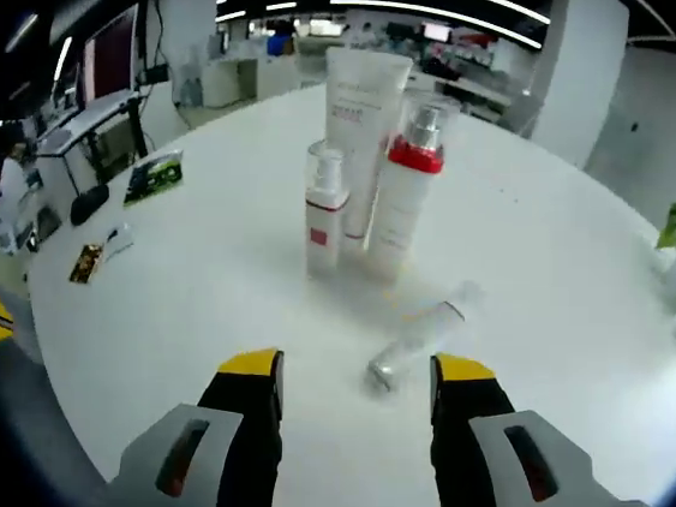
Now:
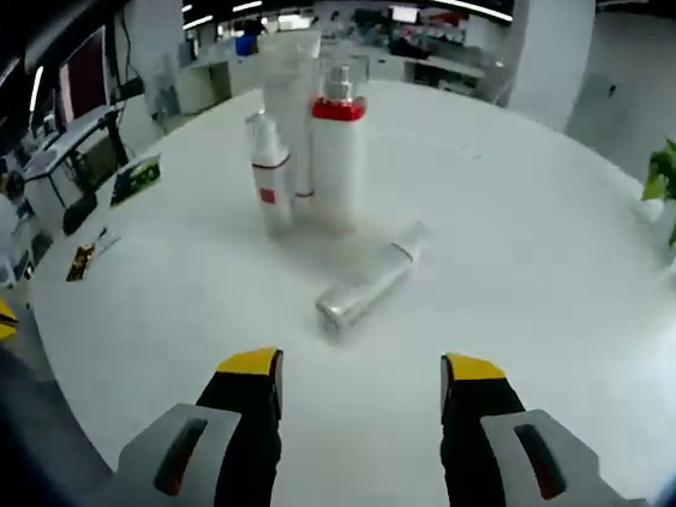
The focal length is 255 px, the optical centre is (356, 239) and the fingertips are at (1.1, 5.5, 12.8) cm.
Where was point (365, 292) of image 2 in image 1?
[416, 352]
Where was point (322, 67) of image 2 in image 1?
[407, 106]
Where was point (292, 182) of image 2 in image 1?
[346, 222]
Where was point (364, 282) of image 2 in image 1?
[417, 344]
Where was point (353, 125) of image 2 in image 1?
[430, 177]
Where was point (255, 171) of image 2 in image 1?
[308, 208]
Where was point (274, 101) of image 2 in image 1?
[340, 132]
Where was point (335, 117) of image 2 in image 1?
[412, 165]
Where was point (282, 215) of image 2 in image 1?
[330, 258]
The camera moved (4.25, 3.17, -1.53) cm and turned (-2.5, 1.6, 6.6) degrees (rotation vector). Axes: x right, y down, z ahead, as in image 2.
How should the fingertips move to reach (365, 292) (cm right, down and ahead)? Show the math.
Match in image 1: (416, 352)
Lens distortion: too large to triangulate
Depth by eye ≈ 17.9 cm
Right of the camera = (x − centre x) × depth / focal length = (365 − 356) × 17.9 / 255 = 0.6 cm
Down from the camera = (y − centre y) × depth / focal length = (292 − 239) × 17.9 / 255 = 3.7 cm
Offset = (right, down, depth) − fingertips = (0.6, 3.7, 17.9) − (1.1, 5.5, 12.8) = (-0.5, -1.8, 5.1) cm
Is that point where the fingertips would close? no
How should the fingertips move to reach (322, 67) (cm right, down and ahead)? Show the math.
Match in image 1: (407, 106)
Lens distortion: too large to triangulate
Depth by eye ≈ 16.0 cm
Right of the camera ≈ -2.6 cm
Down from the camera ≈ -13.0 cm
Offset = (right, down, depth) − fingertips = (-2.6, -13.0, 16.0) − (1.1, 5.5, 12.8) = (-3.7, -18.5, 3.2) cm
Is that point where the fingertips would close? no
